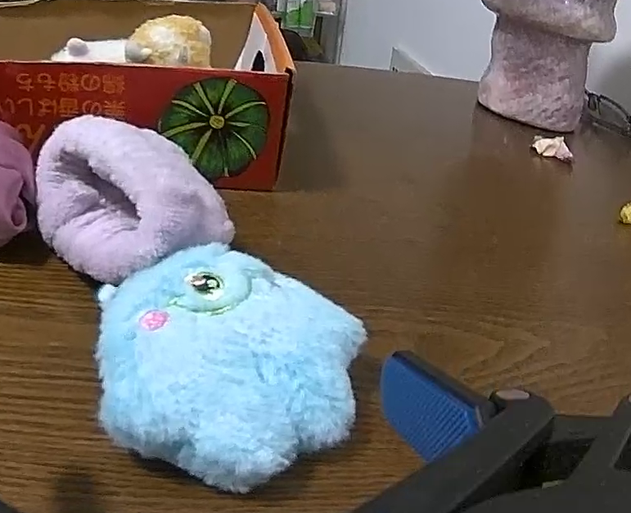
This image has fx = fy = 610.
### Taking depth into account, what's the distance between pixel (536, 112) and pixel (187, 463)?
That's roughly 480 mm.

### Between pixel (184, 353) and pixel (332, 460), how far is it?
My estimate is 62 mm.

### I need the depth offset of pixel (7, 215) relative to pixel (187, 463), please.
Roughly 69 mm.

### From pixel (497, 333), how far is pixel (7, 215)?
Roughly 221 mm in a straight line.

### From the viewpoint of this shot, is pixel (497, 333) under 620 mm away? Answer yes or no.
yes

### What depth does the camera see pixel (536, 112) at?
534 mm or so.

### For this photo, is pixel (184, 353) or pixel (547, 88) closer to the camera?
Pixel (184, 353), I think.

